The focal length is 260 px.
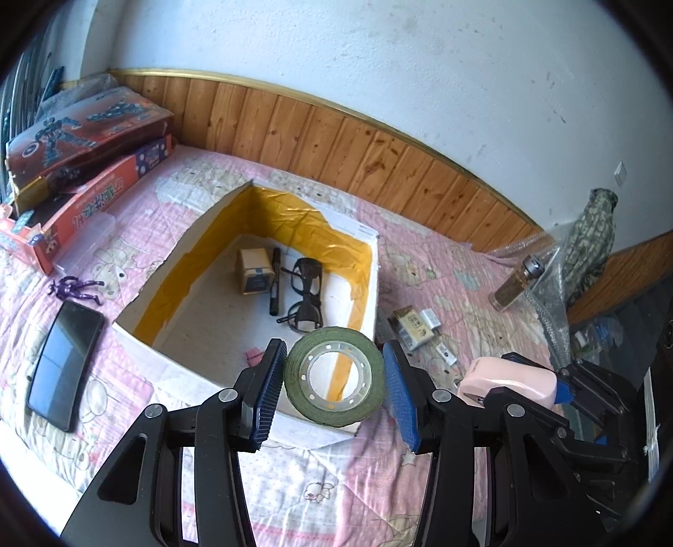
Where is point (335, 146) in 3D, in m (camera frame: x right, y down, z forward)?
(0.007, -0.353, 0.625)

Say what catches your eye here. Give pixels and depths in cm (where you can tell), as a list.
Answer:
- black pen (275, 280): 39.0 cm
- cardboard box (168, 357)
- dark phone (63, 364)
- green tape roll (335, 375): 31.9 cm
- small carton (254, 269): 34.6 cm
- pink binder clip (252, 355): 30.3 cm

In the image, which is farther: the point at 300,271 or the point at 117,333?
the point at 300,271

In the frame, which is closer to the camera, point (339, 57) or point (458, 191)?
point (339, 57)

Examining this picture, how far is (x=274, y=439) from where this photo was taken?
245 millimetres

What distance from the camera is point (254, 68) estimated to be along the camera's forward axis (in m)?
0.471

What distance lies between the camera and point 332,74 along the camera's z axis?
1.611 ft

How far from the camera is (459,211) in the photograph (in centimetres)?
73.7

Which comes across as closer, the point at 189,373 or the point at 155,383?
the point at 189,373

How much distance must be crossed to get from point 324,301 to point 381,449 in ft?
0.793

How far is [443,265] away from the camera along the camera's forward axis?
0.657m

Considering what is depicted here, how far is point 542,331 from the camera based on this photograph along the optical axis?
0.663 meters

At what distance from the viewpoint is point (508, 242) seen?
2.618 ft

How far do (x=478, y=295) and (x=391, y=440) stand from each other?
1.630 ft

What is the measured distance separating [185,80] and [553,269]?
54.75 inches

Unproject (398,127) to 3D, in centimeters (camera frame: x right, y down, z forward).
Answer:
(17.2, -39.7, 58.2)

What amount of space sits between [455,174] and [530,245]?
17.45 inches

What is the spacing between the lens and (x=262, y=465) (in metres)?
0.221
